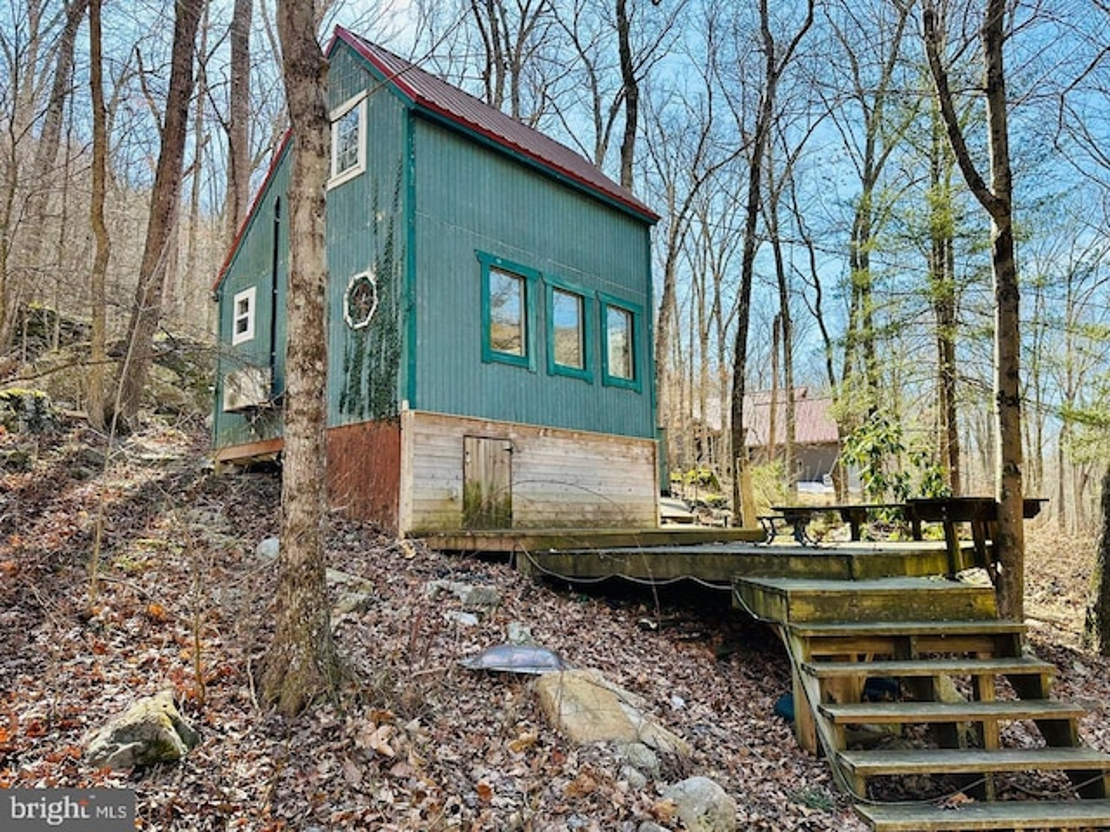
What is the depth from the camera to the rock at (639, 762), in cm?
395.3
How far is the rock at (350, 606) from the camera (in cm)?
562.1
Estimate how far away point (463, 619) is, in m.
5.61
